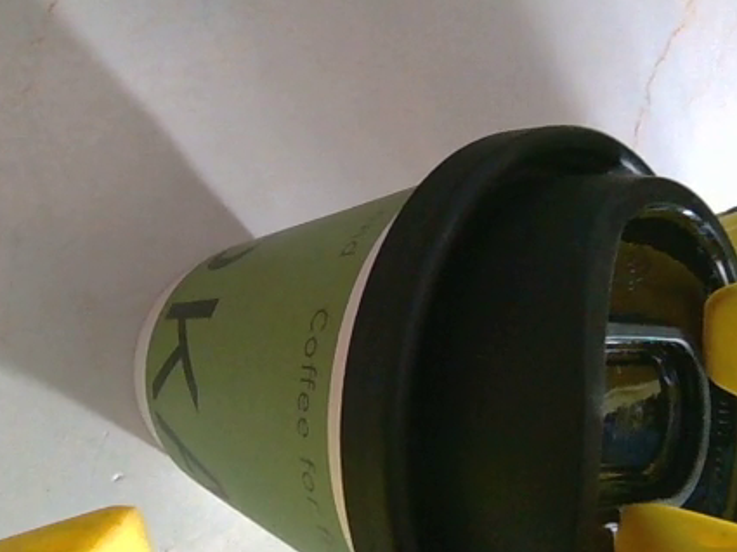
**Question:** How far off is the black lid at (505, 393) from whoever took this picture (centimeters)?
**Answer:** 7.9 cm

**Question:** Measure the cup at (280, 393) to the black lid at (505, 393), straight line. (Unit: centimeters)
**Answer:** 3.9 cm

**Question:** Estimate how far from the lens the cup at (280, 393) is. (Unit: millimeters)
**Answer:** 104 mm

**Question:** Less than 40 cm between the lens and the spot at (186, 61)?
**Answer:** Yes

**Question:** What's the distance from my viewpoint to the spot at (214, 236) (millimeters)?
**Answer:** 185 mm

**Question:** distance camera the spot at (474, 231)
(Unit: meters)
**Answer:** 0.091 m

